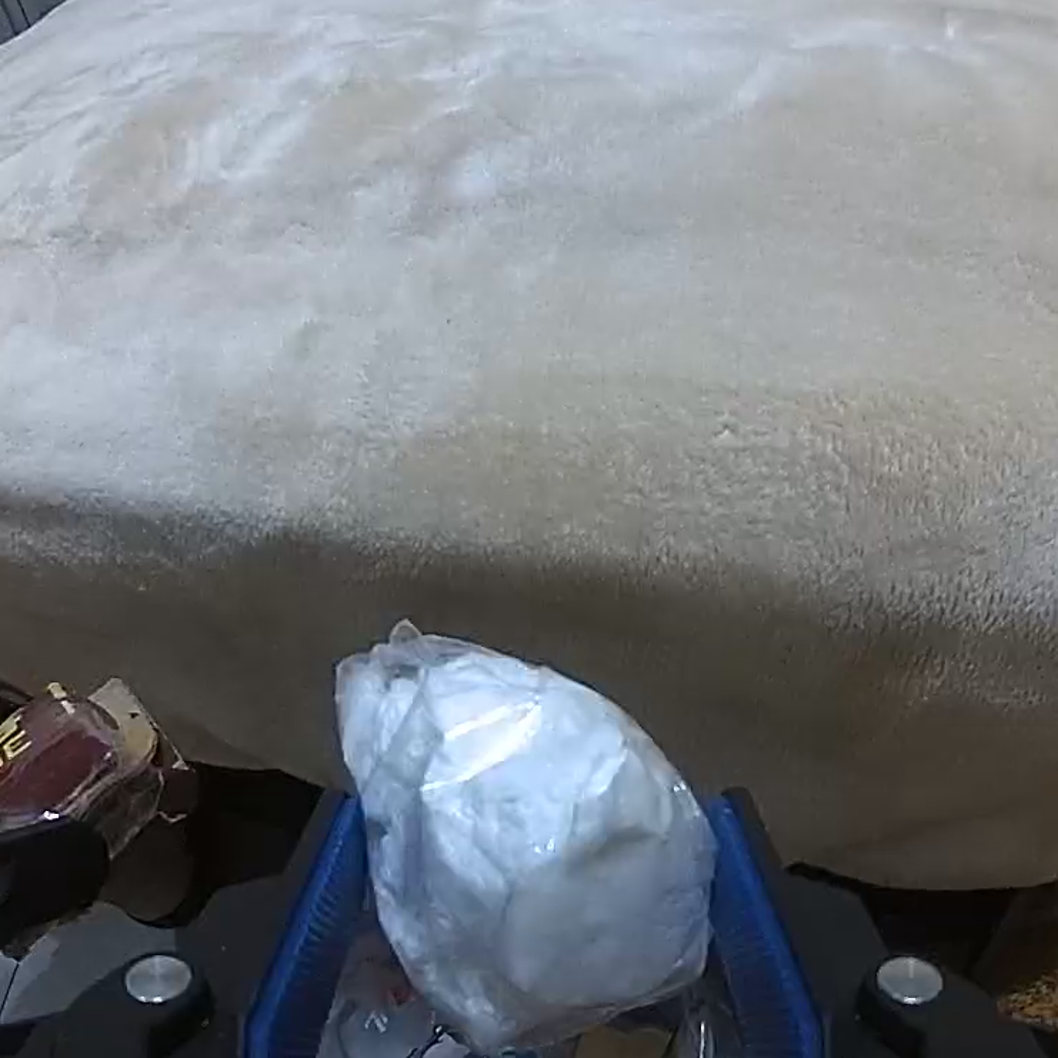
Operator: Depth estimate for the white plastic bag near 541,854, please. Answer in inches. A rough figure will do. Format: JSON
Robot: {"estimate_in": 4}
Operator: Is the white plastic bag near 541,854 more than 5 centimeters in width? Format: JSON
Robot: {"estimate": false}
